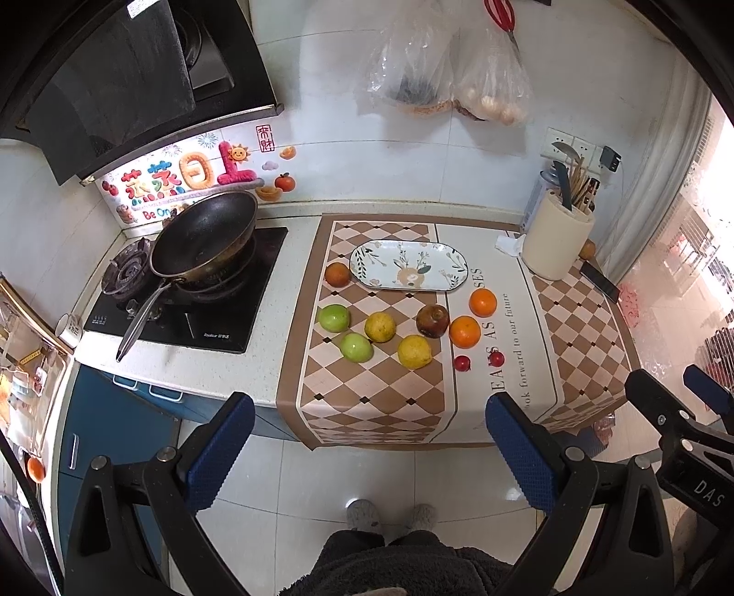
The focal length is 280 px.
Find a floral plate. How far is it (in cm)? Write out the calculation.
Position in the image: (380, 263)
Edge pixels: (350, 262), (467, 268)
Span in the image = √((467 − 350)² + (268 − 262)²) = 117 px
Actual span ≈ 27.8 cm
Depth = focal length × actual span ÷ span in the image = 280 × 27.8 ÷ 117 = 66.5 cm
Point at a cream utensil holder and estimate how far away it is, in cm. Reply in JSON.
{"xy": [556, 236], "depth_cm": 54.4}
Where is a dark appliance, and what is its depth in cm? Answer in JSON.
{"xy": [215, 315], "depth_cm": 59.5}
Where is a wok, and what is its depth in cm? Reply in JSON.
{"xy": [202, 239], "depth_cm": 66.1}
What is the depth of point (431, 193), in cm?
73.6
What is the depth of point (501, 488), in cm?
98.1
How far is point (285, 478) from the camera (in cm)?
104.5
